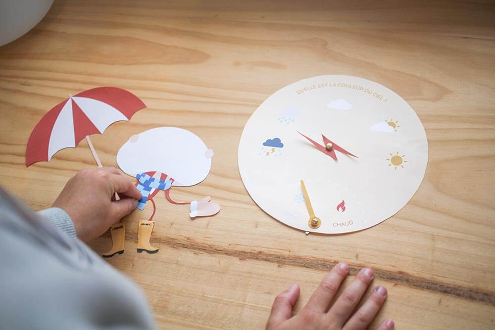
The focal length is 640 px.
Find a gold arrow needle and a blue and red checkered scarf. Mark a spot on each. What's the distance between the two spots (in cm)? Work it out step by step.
Gold arrow needle: pixel (312, 216), depth ≈ 50.3 cm
Blue and red checkered scarf: pixel (150, 186), depth ≈ 54.0 cm
Offset across the image ≈ 13.6 cm
Depth offset = 54.0 − 50.3 = 3.7 cm
Straight-line distance = √(offset across the image² + depth offset²) = √(13.6² + 3.7²) = 14.1 cm
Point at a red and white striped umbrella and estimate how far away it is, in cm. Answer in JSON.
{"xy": [80, 121], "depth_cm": 57.9}
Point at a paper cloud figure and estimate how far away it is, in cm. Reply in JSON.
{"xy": [167, 155], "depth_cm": 55.3}
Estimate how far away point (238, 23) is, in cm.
62.2
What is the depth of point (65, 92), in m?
0.608
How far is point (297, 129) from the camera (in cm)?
54.4
